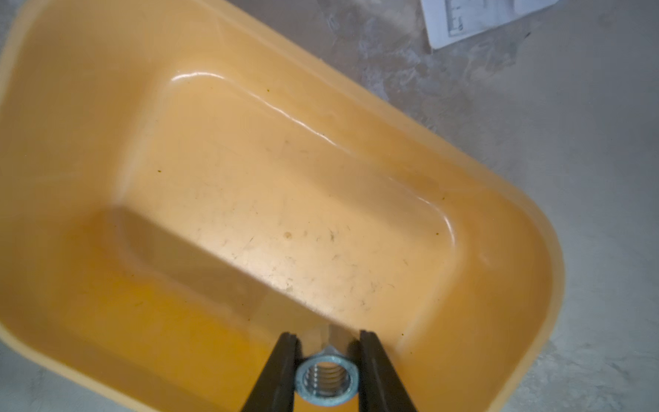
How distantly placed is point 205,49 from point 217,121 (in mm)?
37

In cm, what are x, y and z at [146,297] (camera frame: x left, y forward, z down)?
(11.7, 15.9, 5.5)

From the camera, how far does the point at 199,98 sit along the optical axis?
6.15 inches

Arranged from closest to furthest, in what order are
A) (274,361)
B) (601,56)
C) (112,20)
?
1. (274,361)
2. (112,20)
3. (601,56)

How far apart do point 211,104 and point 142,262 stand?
0.110m

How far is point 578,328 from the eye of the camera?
0.188 metres

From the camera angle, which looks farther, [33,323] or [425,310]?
[425,310]

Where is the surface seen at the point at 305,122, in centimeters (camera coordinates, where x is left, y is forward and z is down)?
(1.5, 15.9, -4.9)

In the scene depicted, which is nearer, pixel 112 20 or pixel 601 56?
pixel 112 20

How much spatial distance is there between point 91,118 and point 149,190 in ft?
0.159

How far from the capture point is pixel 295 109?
15.7cm

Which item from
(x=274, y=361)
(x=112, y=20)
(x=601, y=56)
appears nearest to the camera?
(x=274, y=361)

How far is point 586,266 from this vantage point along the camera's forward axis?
180mm

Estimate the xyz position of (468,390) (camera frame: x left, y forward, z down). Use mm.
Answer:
(-72, 130, 90)

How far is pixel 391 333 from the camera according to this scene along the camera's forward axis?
0.182m

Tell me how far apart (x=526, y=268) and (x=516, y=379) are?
4.8 cm

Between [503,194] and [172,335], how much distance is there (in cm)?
18.8

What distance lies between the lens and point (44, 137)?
11.4cm

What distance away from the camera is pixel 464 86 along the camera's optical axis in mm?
160

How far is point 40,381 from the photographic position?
7.47 inches

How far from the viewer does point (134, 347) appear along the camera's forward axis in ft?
0.435

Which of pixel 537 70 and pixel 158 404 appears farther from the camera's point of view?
pixel 537 70

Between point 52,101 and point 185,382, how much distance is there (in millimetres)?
140
